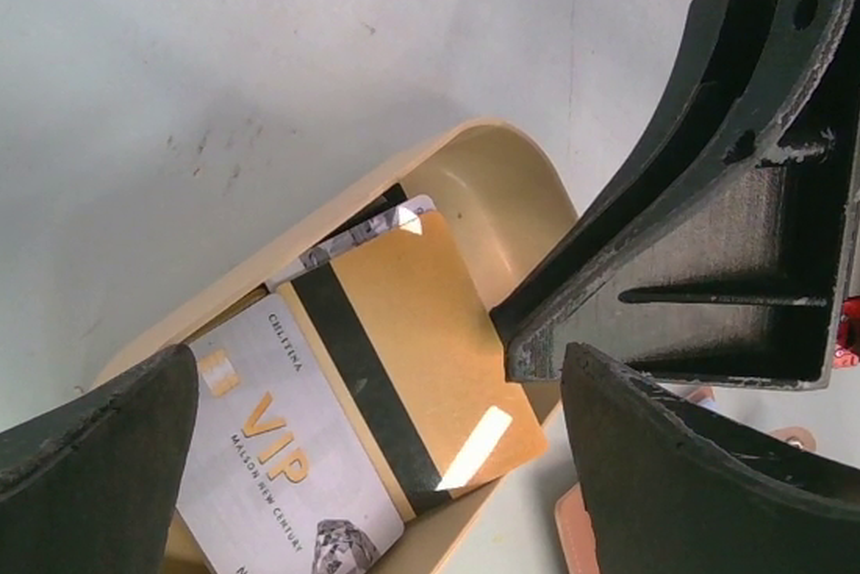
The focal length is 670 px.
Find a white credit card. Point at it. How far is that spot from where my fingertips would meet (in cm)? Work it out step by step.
Where the fingertips would meet: at (377, 360), depth ~ 14.9 cm
White credit card: at (286, 510), depth ~ 18.5 cm
Forward = object depth - fingertip depth = 18.5 - 14.9 = 3.6 cm
Right of the fingertips ~ -2.5 cm
Down from the fingertips ~ 4.6 cm
Straight-line distance = sqrt(forward**2 + right**2 + down**2) = sqrt(3.6**2 + (-2.5)**2 + 4.6**2) = 6.4 cm
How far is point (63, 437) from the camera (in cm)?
9.2
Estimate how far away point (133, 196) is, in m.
0.20
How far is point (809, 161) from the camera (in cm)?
16.2
